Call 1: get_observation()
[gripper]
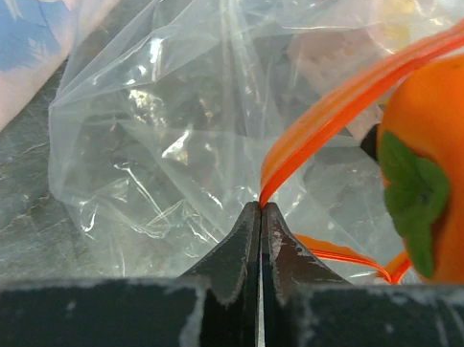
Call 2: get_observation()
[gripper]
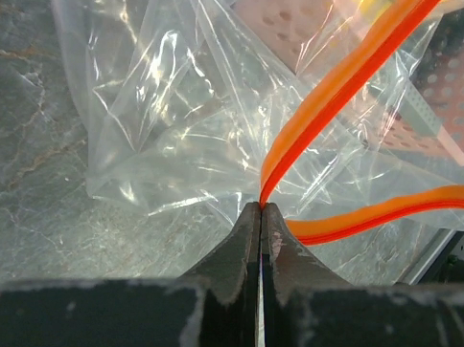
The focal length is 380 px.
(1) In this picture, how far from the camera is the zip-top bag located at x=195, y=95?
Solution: 21.8 cm
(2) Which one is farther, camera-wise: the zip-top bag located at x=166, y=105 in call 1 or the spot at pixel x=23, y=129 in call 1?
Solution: the zip-top bag located at x=166, y=105 in call 1
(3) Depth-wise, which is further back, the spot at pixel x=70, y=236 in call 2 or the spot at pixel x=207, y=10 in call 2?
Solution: the spot at pixel x=207, y=10 in call 2
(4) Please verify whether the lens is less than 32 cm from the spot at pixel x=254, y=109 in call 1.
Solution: yes
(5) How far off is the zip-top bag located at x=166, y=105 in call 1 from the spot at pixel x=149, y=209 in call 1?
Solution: 6.1 cm
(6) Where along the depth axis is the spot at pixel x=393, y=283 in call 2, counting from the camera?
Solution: 38.2 cm
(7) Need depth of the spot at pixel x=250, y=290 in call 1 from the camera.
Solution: 7.6 cm
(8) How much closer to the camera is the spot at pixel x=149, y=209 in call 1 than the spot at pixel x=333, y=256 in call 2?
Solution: 9.6 cm
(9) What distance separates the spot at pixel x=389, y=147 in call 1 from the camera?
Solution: 13.1 cm
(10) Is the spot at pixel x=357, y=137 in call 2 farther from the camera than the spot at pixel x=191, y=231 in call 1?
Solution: yes
